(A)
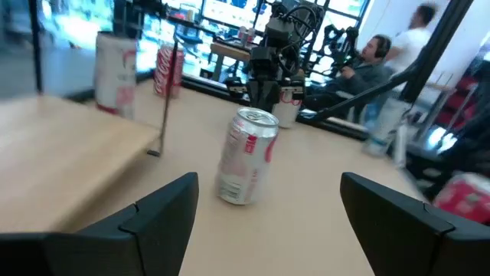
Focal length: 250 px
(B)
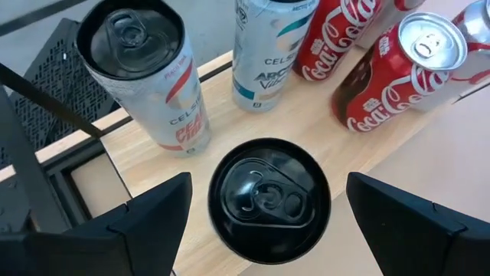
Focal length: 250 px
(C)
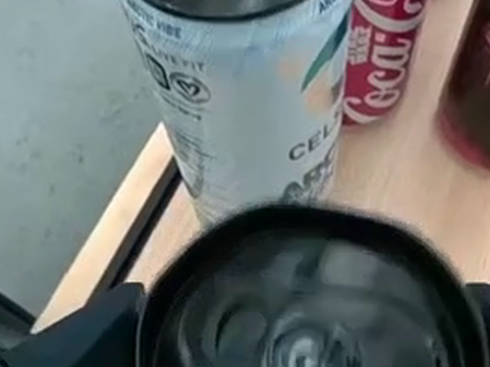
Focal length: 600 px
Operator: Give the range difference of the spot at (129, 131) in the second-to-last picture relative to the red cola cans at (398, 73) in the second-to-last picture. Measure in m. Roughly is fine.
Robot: The spot at (129, 131) in the second-to-last picture is farther from the camera than the red cola cans at (398, 73) in the second-to-last picture by 0.07 m.
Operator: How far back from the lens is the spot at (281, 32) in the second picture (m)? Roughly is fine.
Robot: The spot at (281, 32) in the second picture has a depth from the camera of 0.17 m.
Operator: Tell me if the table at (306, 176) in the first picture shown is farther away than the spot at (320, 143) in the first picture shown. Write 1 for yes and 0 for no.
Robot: 0
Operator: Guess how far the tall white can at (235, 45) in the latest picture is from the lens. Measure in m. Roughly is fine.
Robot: In camera coordinates, the tall white can at (235, 45) in the latest picture has a depth of 0.13 m.
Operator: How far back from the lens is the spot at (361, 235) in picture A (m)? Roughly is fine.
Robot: The spot at (361, 235) in picture A sits 0.09 m from the camera.
